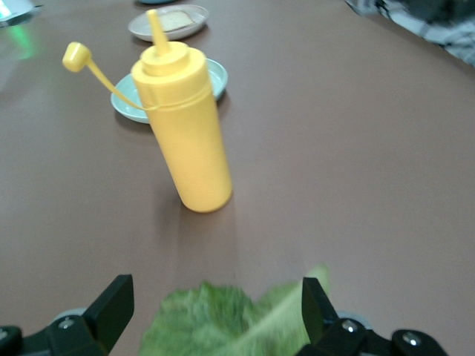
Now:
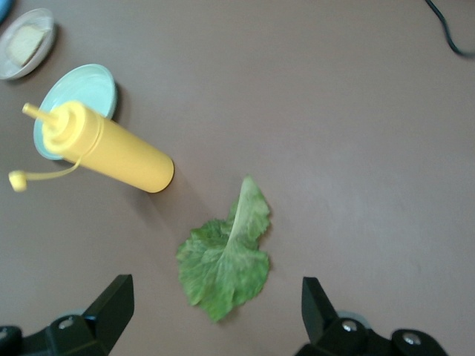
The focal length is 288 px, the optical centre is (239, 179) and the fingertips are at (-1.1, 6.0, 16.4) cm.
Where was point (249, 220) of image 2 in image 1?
[291, 325]
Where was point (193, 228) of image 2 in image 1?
[207, 282]
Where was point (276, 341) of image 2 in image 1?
out of view
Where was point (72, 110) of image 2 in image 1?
[191, 54]
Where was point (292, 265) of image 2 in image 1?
out of view
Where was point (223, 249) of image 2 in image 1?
[229, 339]
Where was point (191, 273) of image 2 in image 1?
[165, 340]
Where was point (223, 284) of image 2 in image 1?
out of view
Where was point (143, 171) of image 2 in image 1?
[200, 176]
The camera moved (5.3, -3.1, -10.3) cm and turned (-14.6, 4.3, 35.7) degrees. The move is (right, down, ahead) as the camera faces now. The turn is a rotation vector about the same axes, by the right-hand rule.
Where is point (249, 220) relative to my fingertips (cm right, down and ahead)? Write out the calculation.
Same point in image 1: (291, 325)
Lens distortion: small
Without the rotation = (291, 325) rotated by (14.6, -4.3, -35.7) degrees = (315, 199)
Shift in x = 315 − 249 = 66 px
Pixels from centre = 315 − 239 = 76 px
Depth = (focal length × move right − pixels from centre × move ahead) / shift = (288 × 5.3 − 76 × (-10.3)) / 66 = (1526.4 − (-782.8)) / 66 = 2309.2 / 66 = 35.0 cm
Right of the camera = (x − centre x) × depth / focal length = (249 − 239) × 35.0 / 288 = 1.2 cm
Down from the camera = (y − centre y) × depth / focal length = (220 − 179) × 35.0 / 288 = 5.0 cm
From the fingertips = (right, down, depth) − fingertips = (1.2, 5.0, 35.0) − (-1.1, 6.0, 16.4) = (2.3, -1.0, 18.6) cm
Between the fingers? no
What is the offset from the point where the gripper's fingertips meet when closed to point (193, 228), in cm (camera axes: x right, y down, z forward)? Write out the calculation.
Same point in image 1: (207, 282)
Lens distortion: small
Without the rotation = (207, 282) rotated by (14.6, -4.3, -35.7) degrees = (230, 215)
Shift in x = 230 − 193 = 37 px
Pixels from centre = 230 − 239 = -9 px
Depth = (focal length × move right − pixels from centre × move ahead) / shift = (288 × 5.3 − (-9) × (-10.3)) / 37 = (1526.4 − 92.7) / 37 = 1433.7 / 37 = 38.7 cm
Right of the camera = (x − centre x) × depth / focal length = (193 − 239) × 38.7 / 288 = -6.2 cm
Down from the camera = (y − centre y) × depth / focal length = (228 − 179) × 38.7 / 288 = 6.6 cm
From the fingertips = (right, down, depth) − fingertips = (-6.2, 6.6, 38.7) − (-1.1, 6.0, 16.4) = (-5.1, 0.6, 22.3) cm
Between the fingers? no
